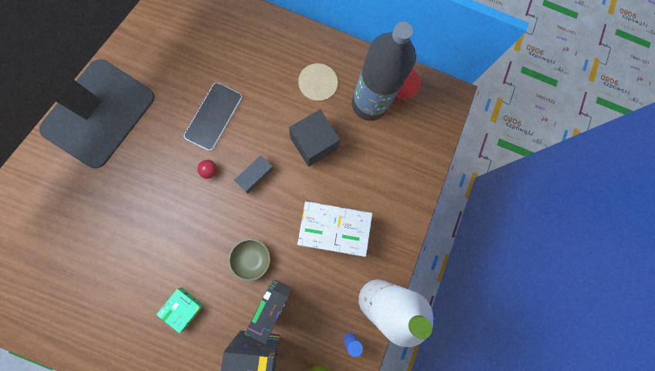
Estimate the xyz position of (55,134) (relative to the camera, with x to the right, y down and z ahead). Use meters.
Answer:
(-0.605, -0.114, 0.848)

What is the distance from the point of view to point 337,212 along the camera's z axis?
2.636ft

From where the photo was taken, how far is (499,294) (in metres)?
1.059

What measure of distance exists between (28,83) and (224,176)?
384 millimetres

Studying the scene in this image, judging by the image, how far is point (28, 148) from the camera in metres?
0.848

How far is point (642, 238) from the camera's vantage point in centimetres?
68.0

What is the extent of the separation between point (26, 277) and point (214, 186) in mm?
427

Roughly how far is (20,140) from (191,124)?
12.33 inches

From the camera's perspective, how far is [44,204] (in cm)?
83.1

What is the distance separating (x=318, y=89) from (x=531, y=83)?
3.979 ft

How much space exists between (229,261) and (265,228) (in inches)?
4.10

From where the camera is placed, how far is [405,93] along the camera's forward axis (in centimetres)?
87.7

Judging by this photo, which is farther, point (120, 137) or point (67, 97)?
point (120, 137)

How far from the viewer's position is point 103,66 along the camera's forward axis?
2.889ft

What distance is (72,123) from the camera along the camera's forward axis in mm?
854

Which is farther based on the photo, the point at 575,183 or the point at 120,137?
the point at 575,183

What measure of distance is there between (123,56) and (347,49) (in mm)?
534

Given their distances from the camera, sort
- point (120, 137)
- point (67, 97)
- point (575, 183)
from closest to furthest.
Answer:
point (67, 97)
point (120, 137)
point (575, 183)

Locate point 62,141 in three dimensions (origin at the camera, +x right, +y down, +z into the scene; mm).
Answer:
(-587, -98, 846)

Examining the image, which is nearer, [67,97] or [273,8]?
[67,97]

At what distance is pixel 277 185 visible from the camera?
0.871 metres

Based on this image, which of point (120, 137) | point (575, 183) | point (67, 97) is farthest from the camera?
point (575, 183)

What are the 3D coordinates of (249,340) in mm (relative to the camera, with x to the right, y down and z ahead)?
(-150, 299, 737)
